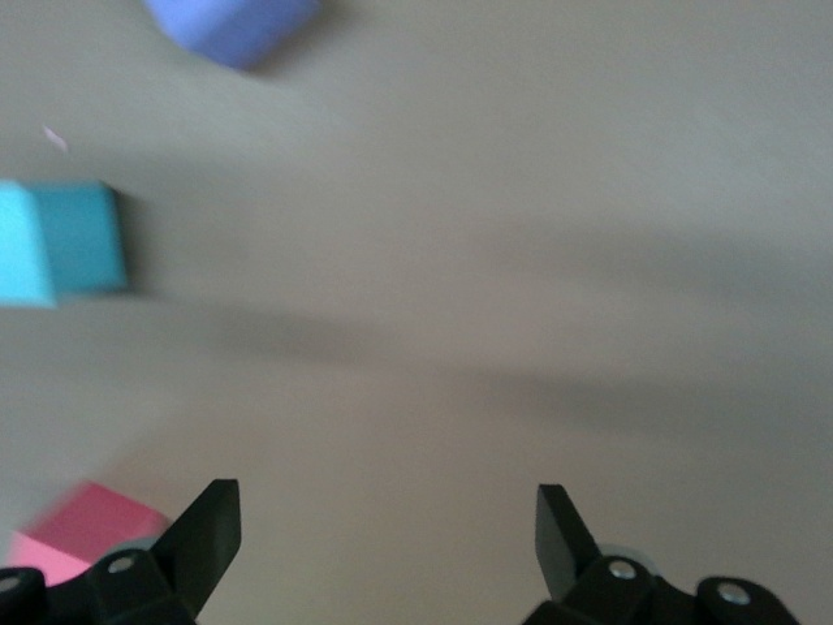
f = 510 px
- How far sideways must you move the gripper to be aligned with the cyan block located at (59, 228)?
Options: 18.9 centimeters to the left | 18.9 centimeters to the right
- 18.9 centimeters to the left
- I want to touch the pink block located at (94, 520). How should I move, in my own frame?
Options: 21.9 centimeters to the left, 9.5 centimeters down, 17.8 centimeters forward | 21.9 centimeters to the right, 9.5 centimeters down, 17.8 centimeters forward | 21.9 centimeters to the left, 9.5 centimeters up, 17.8 centimeters forward | 21.9 centimeters to the right, 9.5 centimeters up, 17.8 centimeters forward
- 21.9 centimeters to the left, 9.5 centimeters down, 17.8 centimeters forward
- What vertical offset, in the gripper frame, lies between the cyan block located at (59, 228) and the gripper's approach axis?
Options: 10.1 centimeters down | 10.1 centimeters up
- 10.1 centimeters up
- Along the approach direction, how far must the gripper still advance to reach the cyan block located at (59, 228)?
Options: 20.6 centimeters | 12.1 centimeters
- 12.1 centimeters
